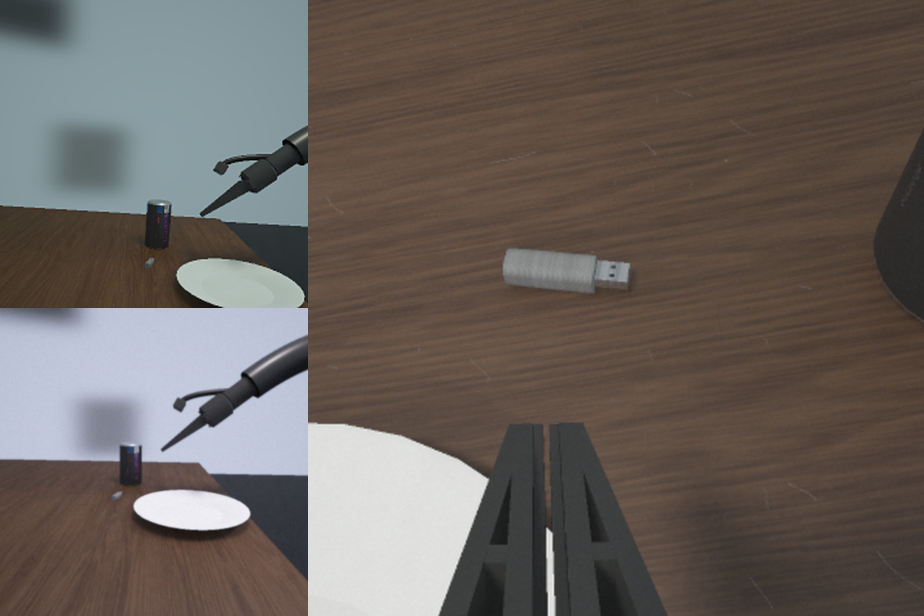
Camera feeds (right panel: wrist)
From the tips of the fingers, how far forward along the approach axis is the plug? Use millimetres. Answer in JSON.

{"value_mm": 148}

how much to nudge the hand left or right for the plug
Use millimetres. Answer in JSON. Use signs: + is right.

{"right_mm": 9}

